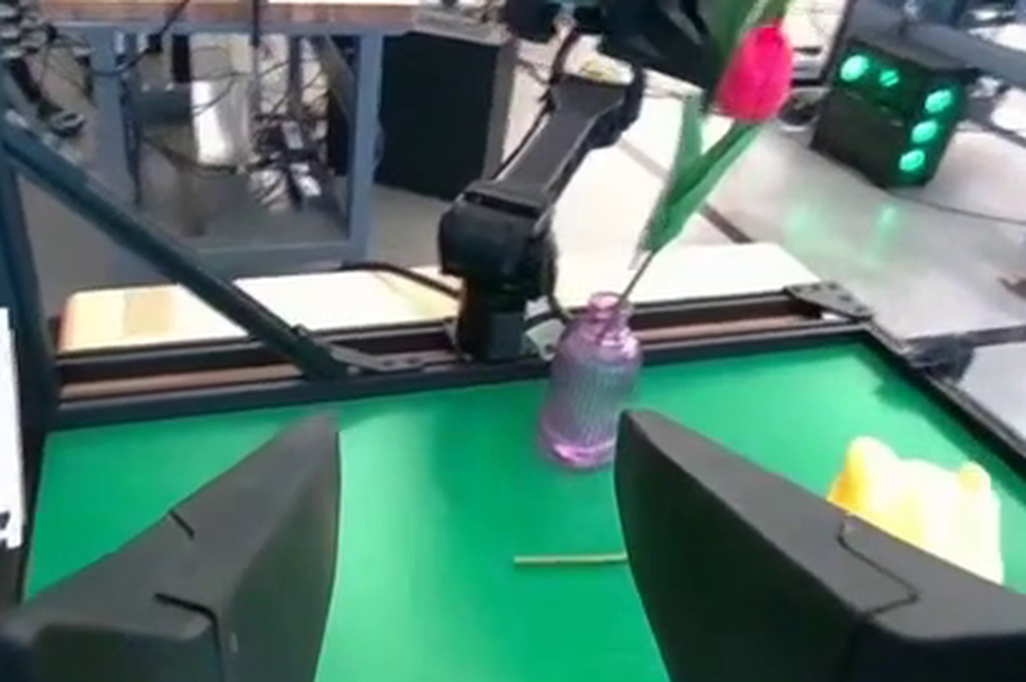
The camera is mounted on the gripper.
How wide is the red tulip at column 756, row 84, for grasping purposes? I need it in centimetres.

roughly 3.9 centimetres

